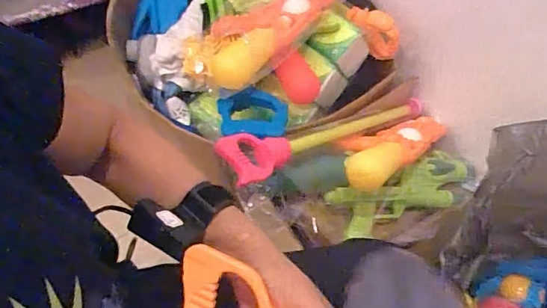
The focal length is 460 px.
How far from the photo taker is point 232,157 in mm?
733

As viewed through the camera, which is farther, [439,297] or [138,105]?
[138,105]

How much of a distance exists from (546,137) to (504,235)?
15.8cm

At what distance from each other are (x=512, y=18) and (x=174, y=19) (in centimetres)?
72.3

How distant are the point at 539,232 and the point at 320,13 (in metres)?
0.521

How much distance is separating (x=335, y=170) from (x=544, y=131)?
0.349m

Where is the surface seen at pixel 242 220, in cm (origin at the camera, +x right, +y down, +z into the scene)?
(-2.9, 6.2, 42.8)

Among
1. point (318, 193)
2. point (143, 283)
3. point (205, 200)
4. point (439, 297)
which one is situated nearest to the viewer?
point (439, 297)

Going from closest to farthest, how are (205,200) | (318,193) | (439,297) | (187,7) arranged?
(439,297) < (205,200) < (318,193) < (187,7)

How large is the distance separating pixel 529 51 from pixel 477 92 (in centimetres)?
15.5

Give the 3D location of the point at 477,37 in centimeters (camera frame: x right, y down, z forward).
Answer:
(41.6, -23.6, 93.4)

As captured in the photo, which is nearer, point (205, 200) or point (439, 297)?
point (439, 297)

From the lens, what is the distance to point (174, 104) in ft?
3.259

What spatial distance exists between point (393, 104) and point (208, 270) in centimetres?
73.7

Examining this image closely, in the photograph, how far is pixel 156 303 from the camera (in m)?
0.543

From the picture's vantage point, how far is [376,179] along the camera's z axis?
0.776 meters

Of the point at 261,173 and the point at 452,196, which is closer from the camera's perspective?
the point at 261,173

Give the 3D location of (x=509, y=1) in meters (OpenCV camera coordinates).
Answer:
(0.426, -0.276, 0.829)

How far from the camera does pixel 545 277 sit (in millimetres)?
759

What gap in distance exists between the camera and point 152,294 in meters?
0.557

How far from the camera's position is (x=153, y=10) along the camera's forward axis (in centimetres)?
112.4

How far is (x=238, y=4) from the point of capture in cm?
96.6

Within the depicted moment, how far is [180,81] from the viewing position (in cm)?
98.1
